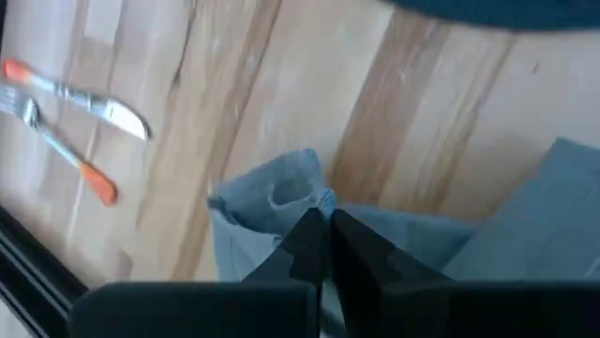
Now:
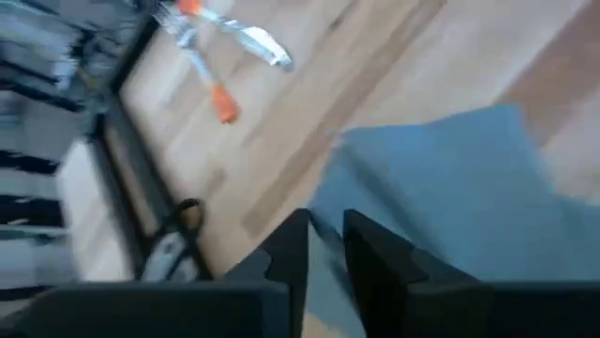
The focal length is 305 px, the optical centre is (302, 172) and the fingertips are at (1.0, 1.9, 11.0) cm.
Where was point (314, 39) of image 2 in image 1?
[163, 101]
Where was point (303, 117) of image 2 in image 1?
[181, 185]
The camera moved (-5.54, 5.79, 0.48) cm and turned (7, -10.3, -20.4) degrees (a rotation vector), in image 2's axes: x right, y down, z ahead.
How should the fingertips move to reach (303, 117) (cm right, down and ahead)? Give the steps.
In image 1: (181, 185)
Lens distortion: small
Corrected for the turn = (181, 185) rotated by (-7, 10.3, 20.4) degrees = (236, 189)
Shift in y = 189 − 117 = 72 px
Pixels from centre = 189 − 172 = 17 px
Depth = (focal length × move down − pixels from centre × move ahead) ÷ shift = (305 × 5.79 − 17 × 0.48) ÷ 72 = (1765.95 − 8.16) ÷ 72 = 1757.79 ÷ 72 = 24.4 cm
Right of the camera = (x − centre x) × depth ÷ focal length = (303 − 302) × 24.4 ÷ 305 = 0.1 cm
Down from the camera = (y − centre y) × depth ÷ focal length = (117 − 172) × 24.4 ÷ 305 = -4.4 cm
From the fingertips = (right, down, depth) − fingertips = (0.1, -4.4, 24.4) − (1.0, 1.9, 11.0) = (-0.9, -6.3, 13.4) cm
Would closing now pinch that exact spot? no
